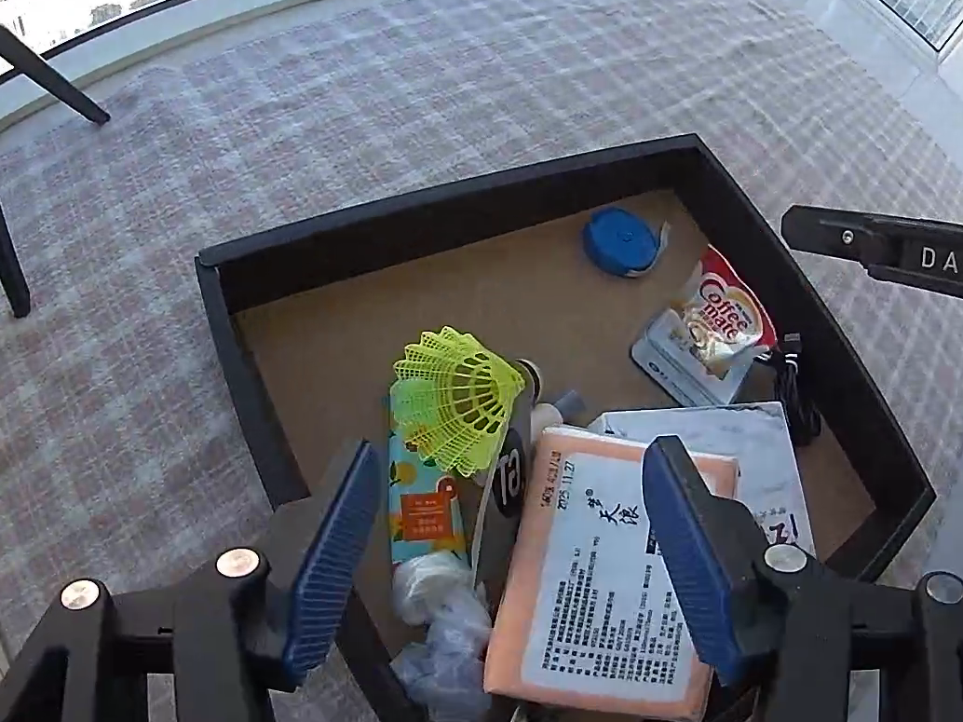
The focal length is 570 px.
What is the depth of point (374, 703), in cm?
17.4
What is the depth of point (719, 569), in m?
0.07
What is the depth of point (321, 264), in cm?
29.5
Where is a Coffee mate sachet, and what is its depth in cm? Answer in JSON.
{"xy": [732, 314], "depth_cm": 33.5}
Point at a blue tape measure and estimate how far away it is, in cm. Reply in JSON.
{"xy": [620, 244], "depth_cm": 37.0}
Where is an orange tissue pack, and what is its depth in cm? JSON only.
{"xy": [606, 607], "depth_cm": 18.7}
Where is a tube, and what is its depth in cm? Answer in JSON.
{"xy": [425, 510], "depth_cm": 25.2}
